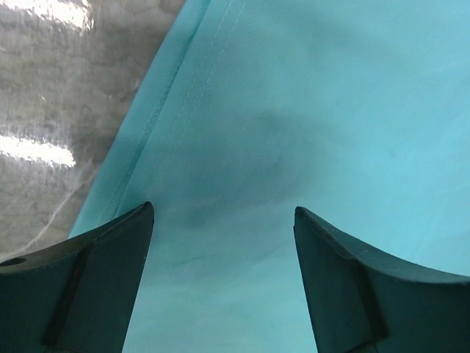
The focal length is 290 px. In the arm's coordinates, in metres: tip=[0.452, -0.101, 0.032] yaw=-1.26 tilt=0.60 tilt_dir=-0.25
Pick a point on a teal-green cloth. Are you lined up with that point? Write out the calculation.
Teal-green cloth: pixel (273, 107)
Going straight down, the gripper lands at: (213, 198)
Offset right in the image ≈ 0.034 m
Offset up in the image ≈ 0.050 m
Image right, in the arm's axes = (cos(yaw), sin(yaw)) = (cos(-1.26), sin(-1.26)) = (0.306, -0.952)
Image up, in the arm's axes = (-sin(yaw), cos(yaw)) = (0.952, 0.306)
Move = offset right × image right + offset up × image up = 0.034 × (0.306, -0.952) + 0.050 × (0.952, 0.306) = (0.058, -0.017) m
New position = tip + move = (0.452, -0.101) + (0.058, -0.017) = (0.510, -0.118) m
Distance to move = √(0.058² + (-0.017)²) = 0.060 m
Lined up (within 0.02 m)? 0.060 ≥ 0.02, so no
